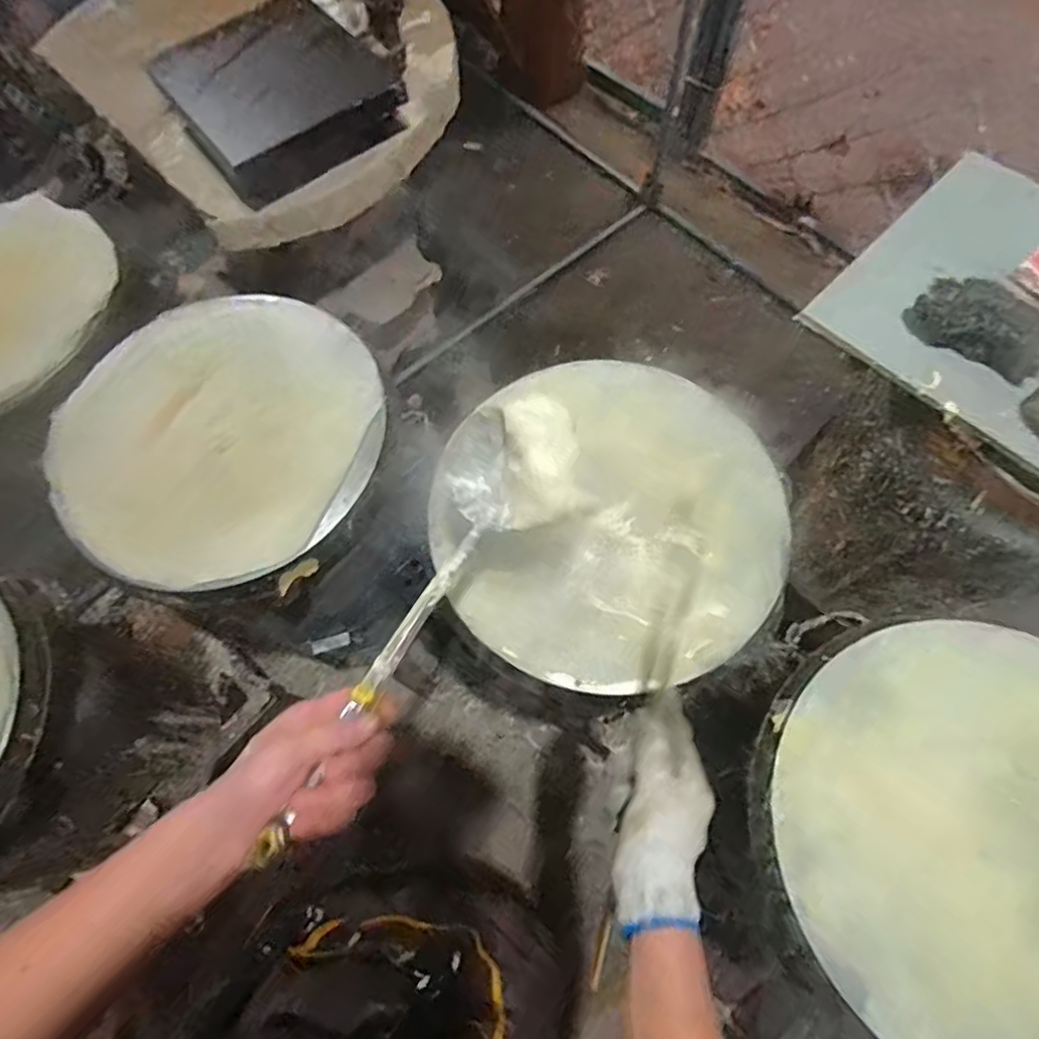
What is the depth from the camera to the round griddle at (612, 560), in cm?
68.2
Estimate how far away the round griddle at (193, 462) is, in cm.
73.9
